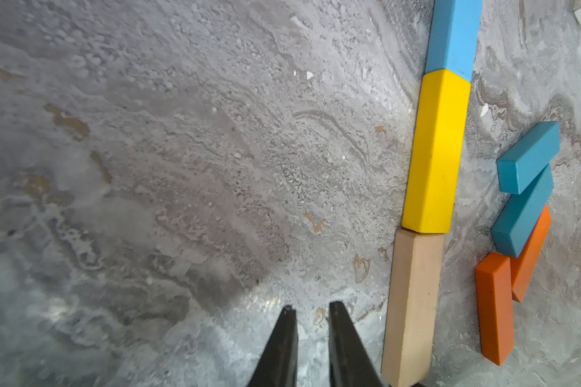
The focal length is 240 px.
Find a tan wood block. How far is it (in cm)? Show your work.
Pixel: (414, 306)
Edges: (387, 306), (436, 312)
Span in the image = sqrt((436 - 387)^2 + (312 - 306)^2) = 49 px
Physical span: about 3.1 cm
Distance from the camera = focal length * physical span / span in the image = 240 * 3.1 / 49 = 15.2 cm
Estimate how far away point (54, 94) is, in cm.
7.2
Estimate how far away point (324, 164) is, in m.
0.121
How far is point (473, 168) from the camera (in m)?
0.190
